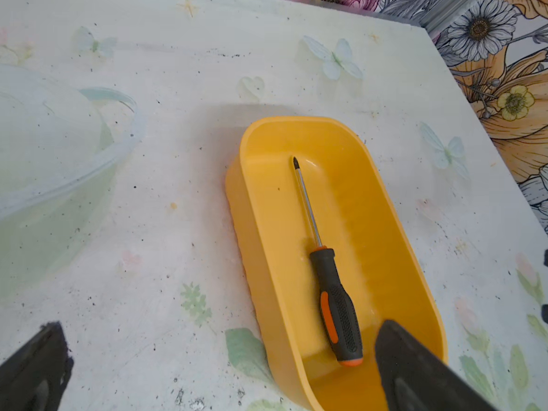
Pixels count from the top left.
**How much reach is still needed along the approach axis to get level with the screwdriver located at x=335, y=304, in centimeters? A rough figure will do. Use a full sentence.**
Counting only the direction the gripper points, the screwdriver located at x=335, y=304 is ahead of the jaw tips by 15 cm.

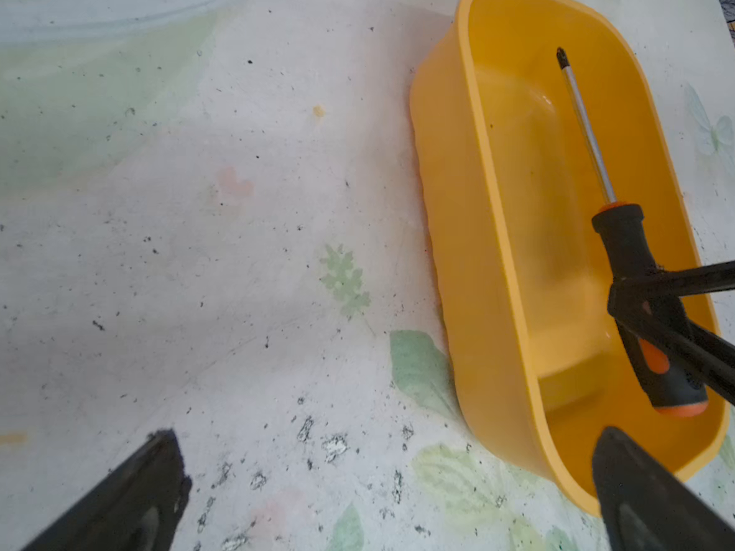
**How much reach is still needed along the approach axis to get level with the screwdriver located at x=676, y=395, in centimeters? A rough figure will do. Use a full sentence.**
Counting only the direction the gripper points, the screwdriver located at x=676, y=395 is ahead of the jaw tips by 8 cm.

